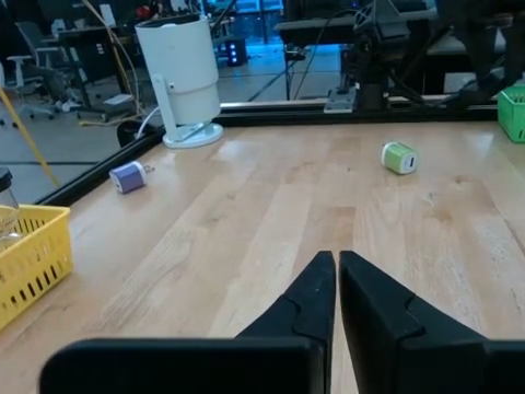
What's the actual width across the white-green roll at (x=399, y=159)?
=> Around 4.2 centimeters across.
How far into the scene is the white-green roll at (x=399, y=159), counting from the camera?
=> That's 42.1 centimeters.
